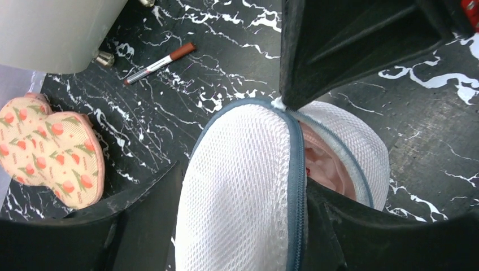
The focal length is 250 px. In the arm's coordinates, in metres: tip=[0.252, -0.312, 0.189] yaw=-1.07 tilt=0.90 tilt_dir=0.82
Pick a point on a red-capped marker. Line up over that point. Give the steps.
Red-capped marker: at (160, 62)
Going straight down, the gripper lands at: (237, 166)
Gap right in the picture ≈ -0.192 m
Gap up in the picture ≈ 0.127 m
Picture right, in the arm's axes = (cos(yaw), sin(yaw)) = (cos(-1.07), sin(-1.07)) = (0.480, -0.877)
Picture up, in the arm's axes = (-sin(yaw), cos(yaw)) = (0.877, 0.480)
Move = gap right × picture right + gap up × picture up = -0.192 × (0.480, -0.877) + 0.127 × (0.877, 0.480) = (0.019, 0.229) m
Target = tip + move = (0.252, -0.312) + (0.019, 0.229) = (0.271, -0.083) m
Length of the move = √(0.019² + 0.229²) = 0.230 m
Lined up before moving (within 0.02 m)? 0.230 ≥ 0.02, so no
